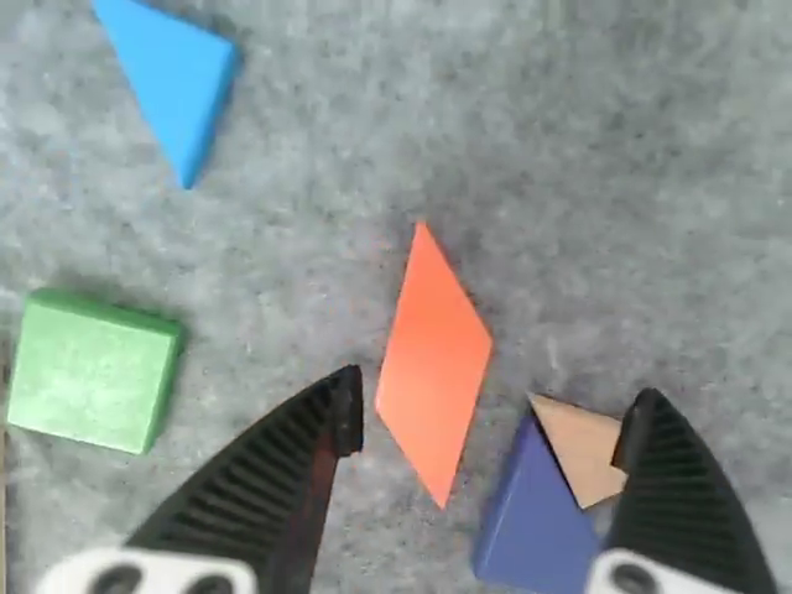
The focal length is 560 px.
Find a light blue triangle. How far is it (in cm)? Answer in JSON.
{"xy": [167, 76], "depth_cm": 12.9}
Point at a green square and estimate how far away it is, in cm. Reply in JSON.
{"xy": [93, 369], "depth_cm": 14.1}
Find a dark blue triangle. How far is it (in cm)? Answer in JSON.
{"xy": [532, 525], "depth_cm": 15.5}
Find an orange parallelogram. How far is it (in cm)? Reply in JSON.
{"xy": [433, 359], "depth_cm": 14.3}
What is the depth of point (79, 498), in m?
0.16
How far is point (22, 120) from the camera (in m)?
0.14
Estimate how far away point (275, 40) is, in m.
0.14
